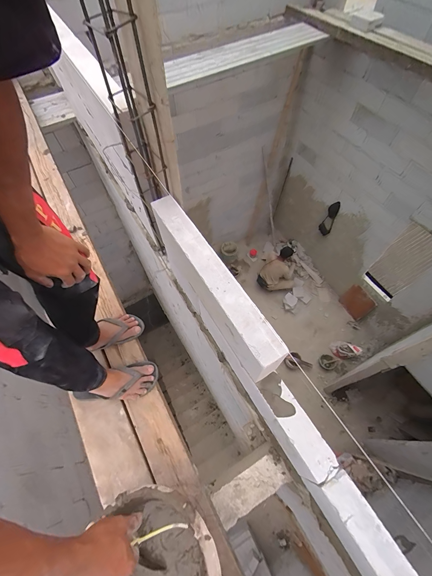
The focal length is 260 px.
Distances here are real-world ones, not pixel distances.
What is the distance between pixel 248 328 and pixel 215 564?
0.490m

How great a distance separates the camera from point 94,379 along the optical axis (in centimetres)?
77.7

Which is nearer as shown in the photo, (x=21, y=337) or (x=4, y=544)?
(x=4, y=544)

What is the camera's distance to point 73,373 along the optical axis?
0.689 meters

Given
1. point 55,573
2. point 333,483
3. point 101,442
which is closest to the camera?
point 55,573

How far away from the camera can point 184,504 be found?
586 mm

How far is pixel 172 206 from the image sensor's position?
2.645 feet

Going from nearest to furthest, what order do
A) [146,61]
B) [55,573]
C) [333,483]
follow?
[55,573] → [146,61] → [333,483]

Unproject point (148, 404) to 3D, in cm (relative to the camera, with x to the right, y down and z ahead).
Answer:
(-22.3, 38.6, 86.0)

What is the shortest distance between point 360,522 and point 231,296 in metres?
0.597

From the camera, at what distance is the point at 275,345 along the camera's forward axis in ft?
1.920

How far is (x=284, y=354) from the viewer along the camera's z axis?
1.872ft

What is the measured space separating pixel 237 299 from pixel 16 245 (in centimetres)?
46.6

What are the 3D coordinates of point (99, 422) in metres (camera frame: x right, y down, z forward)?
(-0.380, 0.437, 0.845)

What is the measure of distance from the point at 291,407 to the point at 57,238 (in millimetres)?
706

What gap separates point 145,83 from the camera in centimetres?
59.2

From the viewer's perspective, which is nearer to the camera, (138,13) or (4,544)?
(4,544)

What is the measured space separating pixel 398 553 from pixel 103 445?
2.631 feet

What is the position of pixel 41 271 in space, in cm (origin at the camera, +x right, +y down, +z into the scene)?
(-34.4, -3.2, 51.1)

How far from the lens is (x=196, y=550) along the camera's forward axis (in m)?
0.626

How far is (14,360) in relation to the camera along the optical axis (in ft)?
1.732

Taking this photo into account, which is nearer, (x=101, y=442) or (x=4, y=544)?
(x=4, y=544)

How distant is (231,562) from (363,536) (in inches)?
13.70
